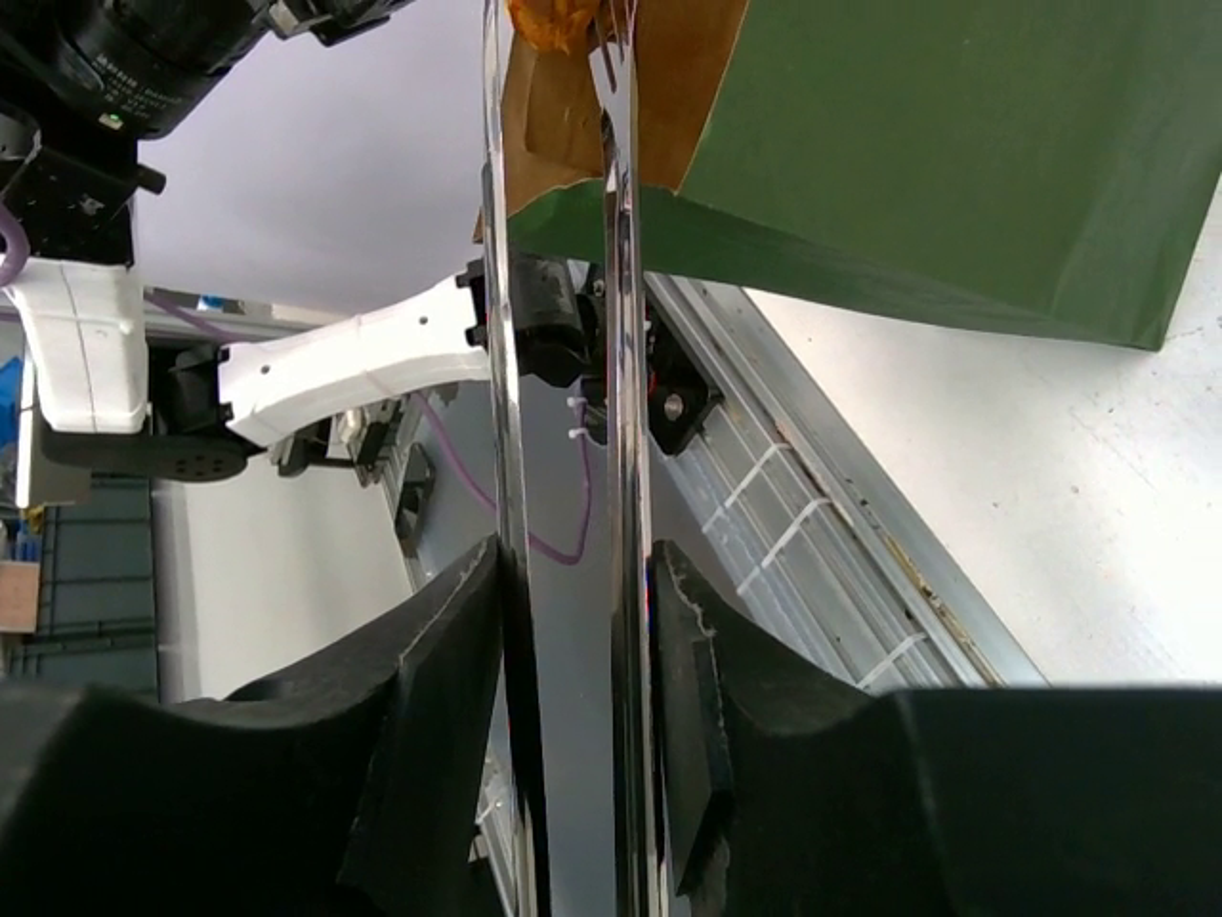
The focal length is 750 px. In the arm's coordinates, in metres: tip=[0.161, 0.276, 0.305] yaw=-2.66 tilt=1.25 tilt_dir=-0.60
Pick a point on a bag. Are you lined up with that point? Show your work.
Bag: pixel (961, 163)
Where the gripper would land if lowered straight down: (1151, 557)
Offset right in the image ≈ 0.026 m (as if seen from straight overhead; perspective puts the point's pixel left of the landing spot)
Offset up in the image ≈ 0.105 m
Image right, in the arm's axes = (cos(yaw), sin(yaw)) = (cos(-2.66), sin(-2.66)) = (-0.886, -0.463)
Image up, in the arm's axes = (-sin(yaw), cos(yaw)) = (0.463, -0.886)
Move = offset right × image right + offset up × image up = 0.026 × (-0.886, -0.463) + 0.105 × (0.463, -0.886) = (0.026, -0.105) m
New position = tip + move = (0.161, 0.276) + (0.026, -0.105) = (0.187, 0.171) m
Distance to move = √(0.026² + (-0.105)²) = 0.108 m
Lined up (within 0.02 m)? 0.108 ≥ 0.02, so no
